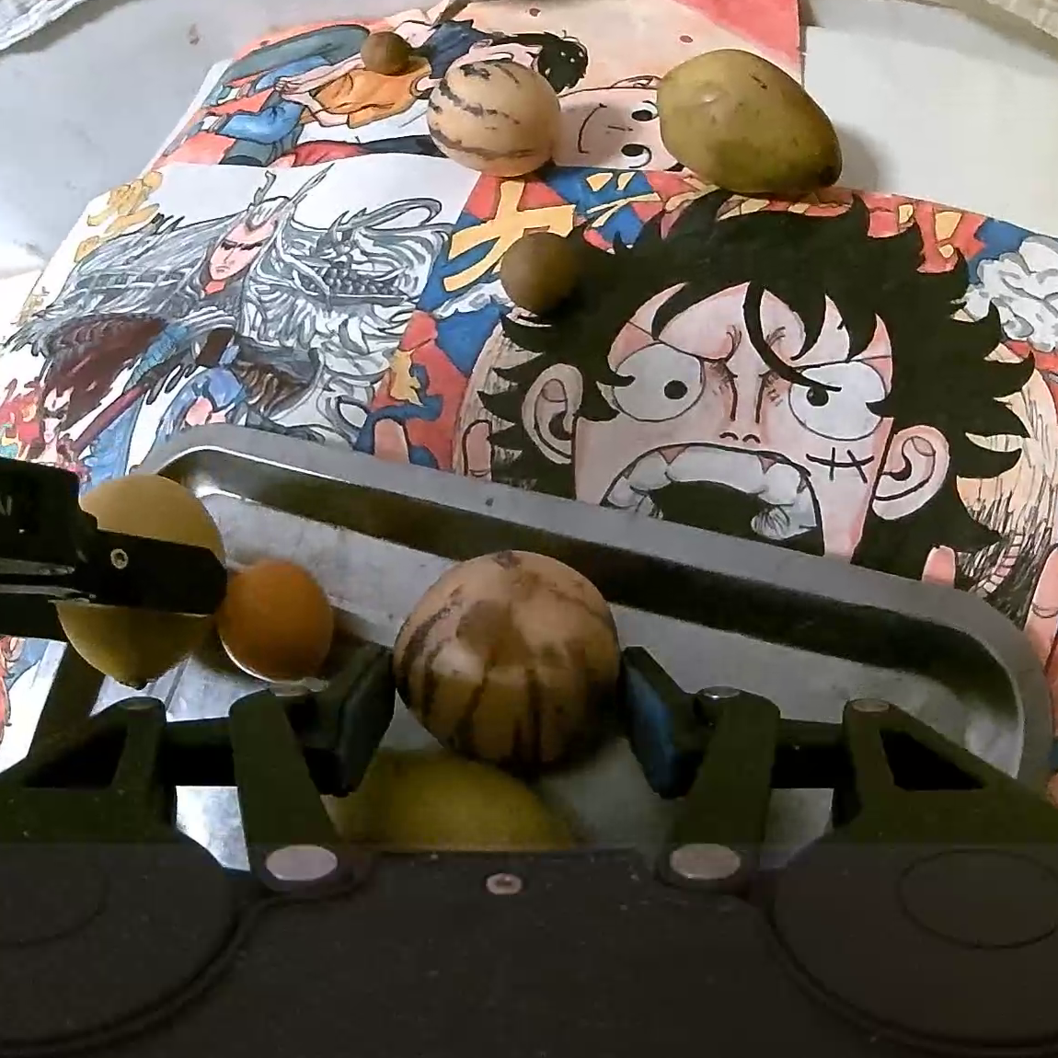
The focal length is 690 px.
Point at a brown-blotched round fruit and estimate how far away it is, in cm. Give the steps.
Position in the image: (509, 651)
Edge pixels: (410, 614), (610, 701)
Apparent size = √((610 − 410)² + (701 − 614)²) = 218 px
Real size ≈ 4.3 cm
Distance from the camera = focal length × real size / apparent size = 690 × 4.3 / 218 = 13.6 cm
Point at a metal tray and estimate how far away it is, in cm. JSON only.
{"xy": [800, 630], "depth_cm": 16.6}
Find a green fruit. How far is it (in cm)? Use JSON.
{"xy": [739, 120], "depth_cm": 20.2}
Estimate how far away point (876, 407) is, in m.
0.189
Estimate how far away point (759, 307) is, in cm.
21.1
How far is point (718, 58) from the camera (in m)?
0.202
